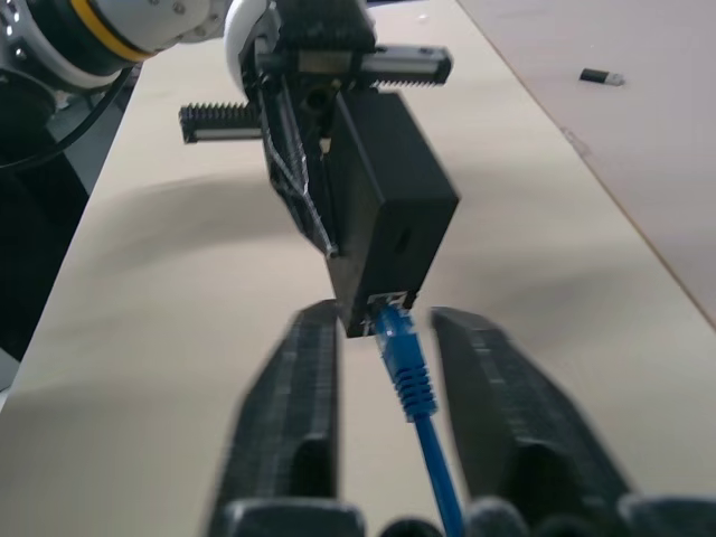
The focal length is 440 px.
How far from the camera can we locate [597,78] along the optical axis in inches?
16.83

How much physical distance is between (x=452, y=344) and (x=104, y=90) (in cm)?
27.4

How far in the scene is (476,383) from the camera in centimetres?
7.4

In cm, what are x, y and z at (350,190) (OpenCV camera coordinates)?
(0.0, -1.9, 10.9)

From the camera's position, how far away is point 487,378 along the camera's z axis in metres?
0.071

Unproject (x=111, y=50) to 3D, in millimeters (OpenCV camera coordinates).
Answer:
(-125, -114, 228)

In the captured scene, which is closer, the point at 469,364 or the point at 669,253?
the point at 469,364

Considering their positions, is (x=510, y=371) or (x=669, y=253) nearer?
(x=510, y=371)

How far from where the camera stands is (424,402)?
10.5 centimetres

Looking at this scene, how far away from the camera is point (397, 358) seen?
0.108 meters

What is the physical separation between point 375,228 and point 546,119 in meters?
0.365

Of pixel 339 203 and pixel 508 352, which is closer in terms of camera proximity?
pixel 508 352

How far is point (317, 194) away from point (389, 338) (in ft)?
0.148

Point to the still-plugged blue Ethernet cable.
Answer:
(407, 374)

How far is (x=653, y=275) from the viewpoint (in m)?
0.278

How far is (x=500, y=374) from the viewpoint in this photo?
71 millimetres

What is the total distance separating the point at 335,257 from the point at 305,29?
0.252 ft

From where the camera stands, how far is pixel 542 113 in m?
0.403
